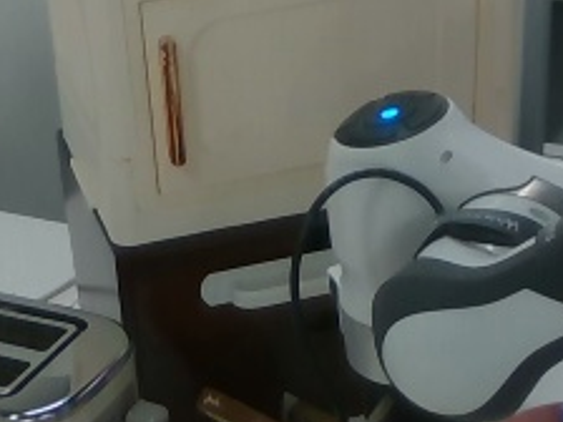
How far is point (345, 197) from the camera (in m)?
0.907
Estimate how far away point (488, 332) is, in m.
0.796
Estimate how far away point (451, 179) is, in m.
0.883
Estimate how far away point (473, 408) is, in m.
0.828
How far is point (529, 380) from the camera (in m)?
0.809
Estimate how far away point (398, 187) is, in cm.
88.6
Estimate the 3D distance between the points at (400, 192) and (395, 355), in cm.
11.0
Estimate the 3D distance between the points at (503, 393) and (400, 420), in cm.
19.2
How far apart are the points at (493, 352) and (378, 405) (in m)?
0.214
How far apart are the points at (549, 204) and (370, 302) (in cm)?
13.7
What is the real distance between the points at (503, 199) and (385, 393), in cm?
18.4
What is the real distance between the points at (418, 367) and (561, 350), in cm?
7.9
